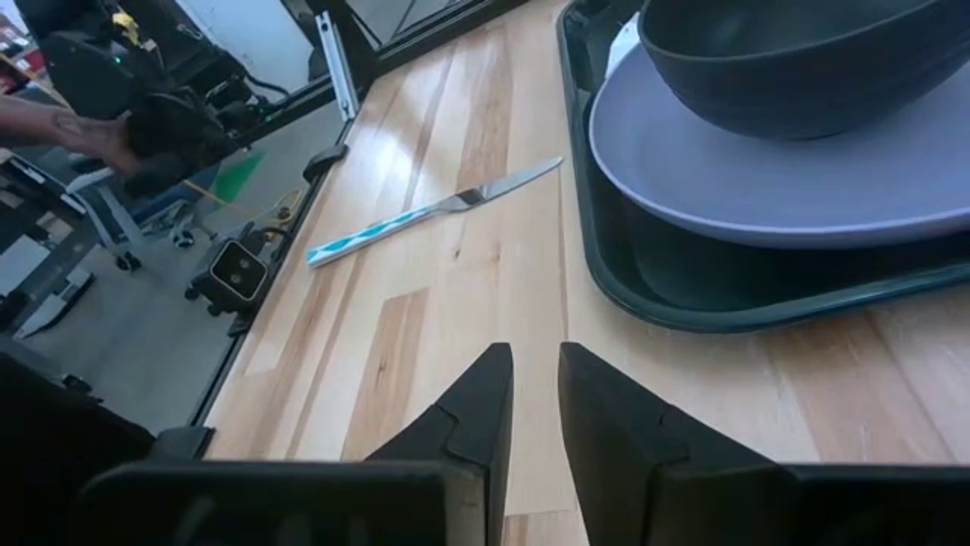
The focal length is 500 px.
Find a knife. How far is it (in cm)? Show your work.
Pixel: (466, 199)
Endpoints: (306, 260), (559, 165)
Apparent size = √((559 − 306)² + (260 − 165)²) = 270 px
Physical size ≈ 22.8 cm
Distance = focal length × physical size / apparent size = 500 × 22.8 / 270 = 42.2 cm
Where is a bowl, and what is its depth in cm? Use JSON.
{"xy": [790, 69], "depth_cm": 18.5}
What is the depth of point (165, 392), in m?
2.123
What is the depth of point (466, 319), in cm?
29.9
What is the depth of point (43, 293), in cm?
301.7
